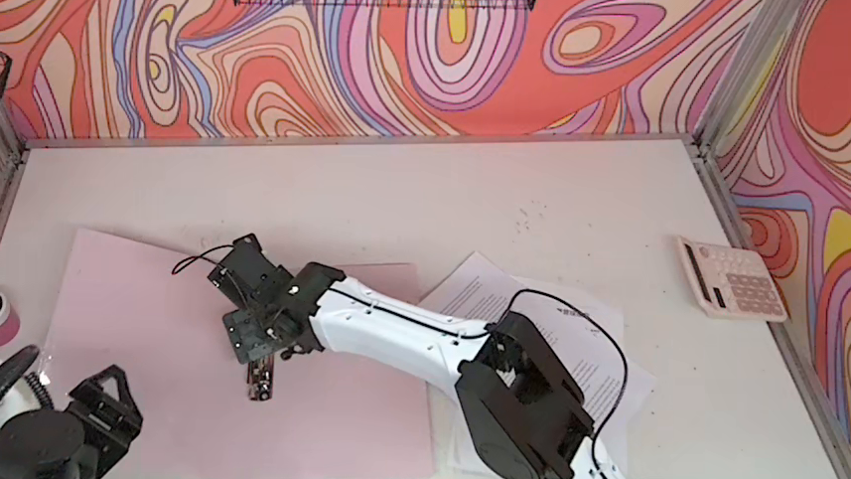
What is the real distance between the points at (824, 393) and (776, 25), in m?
0.537
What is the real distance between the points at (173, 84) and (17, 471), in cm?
81.3
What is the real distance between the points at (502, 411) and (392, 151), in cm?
72.8
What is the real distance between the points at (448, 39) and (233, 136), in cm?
40.1
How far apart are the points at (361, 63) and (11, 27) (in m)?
0.541
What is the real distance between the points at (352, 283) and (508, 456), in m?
0.219
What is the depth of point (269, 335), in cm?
74.1
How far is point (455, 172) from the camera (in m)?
1.254
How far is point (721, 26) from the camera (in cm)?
112.9
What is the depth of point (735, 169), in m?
1.227
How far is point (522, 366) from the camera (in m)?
0.657
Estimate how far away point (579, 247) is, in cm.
109.2
